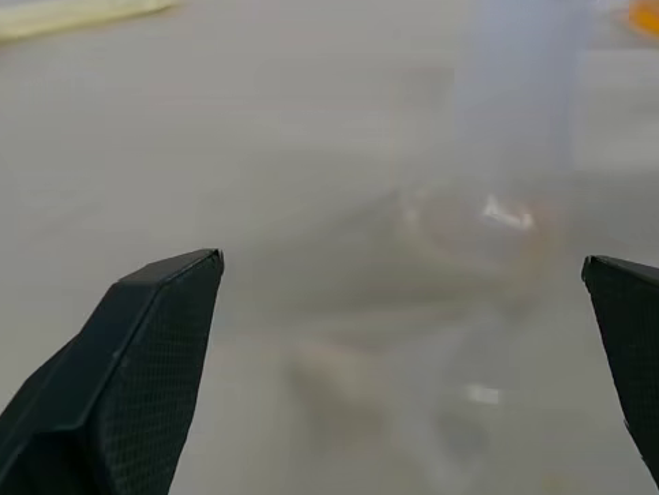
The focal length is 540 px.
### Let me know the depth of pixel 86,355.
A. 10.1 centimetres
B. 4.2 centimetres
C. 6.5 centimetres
C

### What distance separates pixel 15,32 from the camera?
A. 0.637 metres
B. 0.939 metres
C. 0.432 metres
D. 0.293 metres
C

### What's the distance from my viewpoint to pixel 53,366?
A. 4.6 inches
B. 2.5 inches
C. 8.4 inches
B

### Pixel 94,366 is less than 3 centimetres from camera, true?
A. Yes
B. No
B

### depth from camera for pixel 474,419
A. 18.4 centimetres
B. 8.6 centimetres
A

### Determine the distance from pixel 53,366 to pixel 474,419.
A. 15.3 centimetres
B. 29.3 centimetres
A

